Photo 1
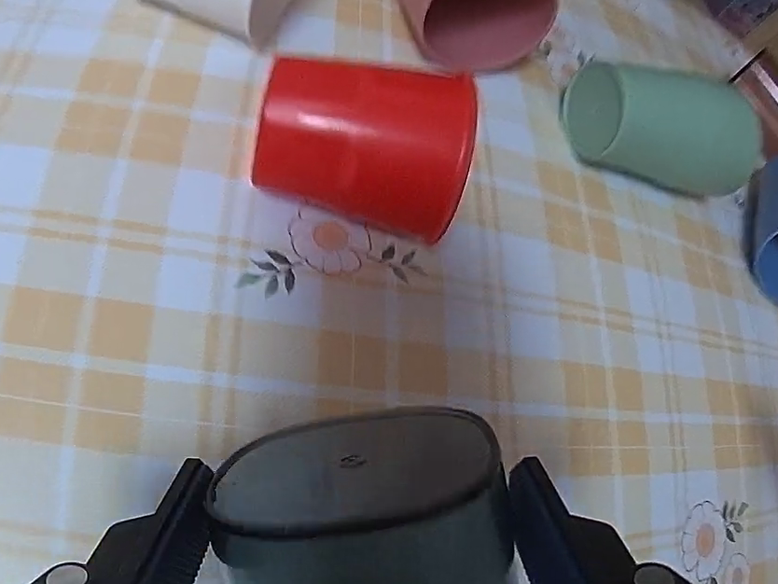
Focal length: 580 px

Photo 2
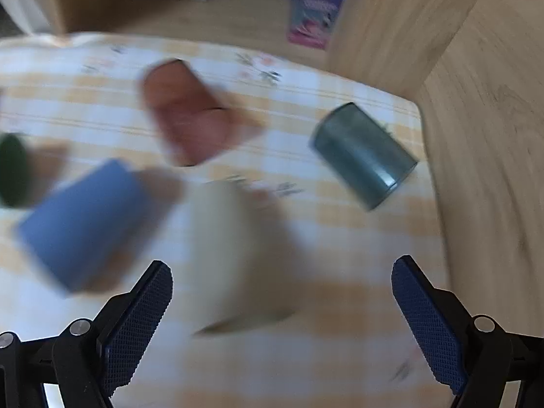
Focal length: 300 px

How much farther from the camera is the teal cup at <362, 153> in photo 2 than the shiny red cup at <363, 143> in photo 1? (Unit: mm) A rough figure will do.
104 millimetres.
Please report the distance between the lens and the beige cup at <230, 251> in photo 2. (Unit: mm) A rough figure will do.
Around 191 millimetres.
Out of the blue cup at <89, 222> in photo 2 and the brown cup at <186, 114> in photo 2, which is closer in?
The blue cup.
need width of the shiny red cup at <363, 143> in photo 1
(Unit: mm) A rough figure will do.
Around 68 millimetres.
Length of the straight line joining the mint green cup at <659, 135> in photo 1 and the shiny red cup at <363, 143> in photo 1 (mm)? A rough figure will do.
Around 171 millimetres.
